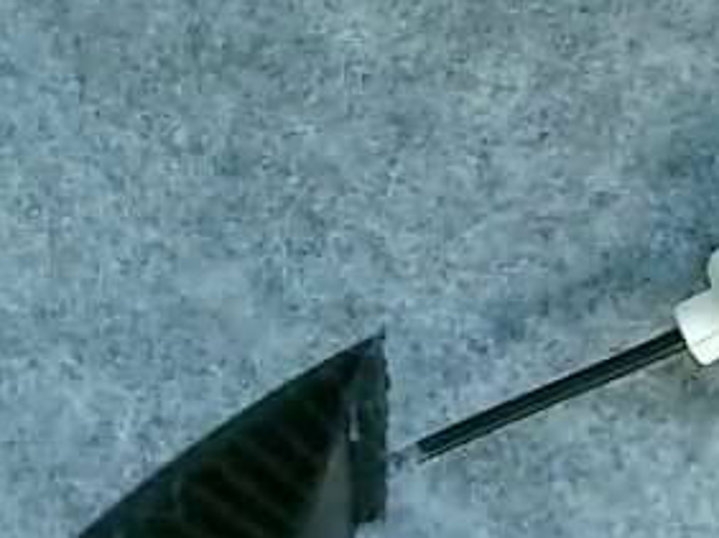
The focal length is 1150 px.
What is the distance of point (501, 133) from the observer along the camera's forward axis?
20.2cm

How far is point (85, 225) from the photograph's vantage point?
0.719 feet

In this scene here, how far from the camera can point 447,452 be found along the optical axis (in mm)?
207

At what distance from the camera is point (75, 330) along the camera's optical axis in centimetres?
22.1

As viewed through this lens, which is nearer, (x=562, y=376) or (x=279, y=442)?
(x=279, y=442)

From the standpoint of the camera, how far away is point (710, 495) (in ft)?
0.647

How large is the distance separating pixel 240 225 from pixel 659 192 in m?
0.076

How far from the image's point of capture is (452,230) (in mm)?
205

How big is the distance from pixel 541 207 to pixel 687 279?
0.092ft

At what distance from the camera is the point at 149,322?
0.218 metres

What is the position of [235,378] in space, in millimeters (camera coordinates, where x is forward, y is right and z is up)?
(215, -23, -20)

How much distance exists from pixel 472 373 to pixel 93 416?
72mm

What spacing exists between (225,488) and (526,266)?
10.5 cm

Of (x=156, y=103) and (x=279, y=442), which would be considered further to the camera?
(x=156, y=103)

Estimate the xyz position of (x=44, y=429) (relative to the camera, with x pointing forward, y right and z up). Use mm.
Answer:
(223, -59, -30)

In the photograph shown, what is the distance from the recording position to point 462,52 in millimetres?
203

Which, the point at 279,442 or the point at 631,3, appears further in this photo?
the point at 631,3

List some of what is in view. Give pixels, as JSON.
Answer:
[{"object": "thin wire", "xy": [549, 401]}]
